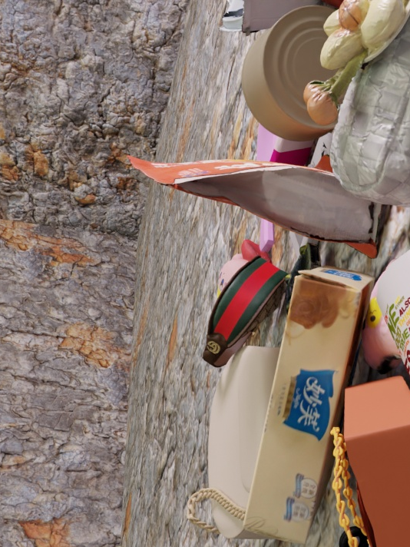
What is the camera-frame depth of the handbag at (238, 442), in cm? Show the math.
Edge pixels: (243, 347), (231, 538)
Physical size across the line of sight ~ 22.0 cm
Apparent size = sqrt((243 - 231)**2 + (538 - 347)**2) = 191 px
Focal length ~ 700 px
Distance = focal length * physical size / apparent size = 700 * 22.0 / 191 = 80.6 cm
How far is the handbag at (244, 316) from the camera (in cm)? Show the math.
Edge pixels: (282, 270), (203, 360)
Physical size across the line of sight ~ 15.0 cm
Apparent size = sqrt((282 - 203)**2 + (360 - 270)**2) = 120 px
Distance = focal length * physical size / apparent size = 700 * 15.0 / 120 = 87.5 cm
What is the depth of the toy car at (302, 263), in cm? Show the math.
Edge pixels: (312, 240), (284, 313)
Physical size across the line of sight ~ 9.0 cm
Apparent size = sqrt((312 - 284)**2 + (313 - 240)**2) = 78 px
Distance = focal length * physical size / apparent size = 700 * 9.0 / 78 = 80.8 cm
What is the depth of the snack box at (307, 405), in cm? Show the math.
Edge pixels: (337, 268), (277, 540)
Physical size across the line of sight ~ 23.9 cm
Apparent size = sqrt((337 - 277)**2 + (540 - 268)**2) = 279 px
Distance = focal length * physical size / apparent size = 700 * 23.9 / 279 = 60.0 cm
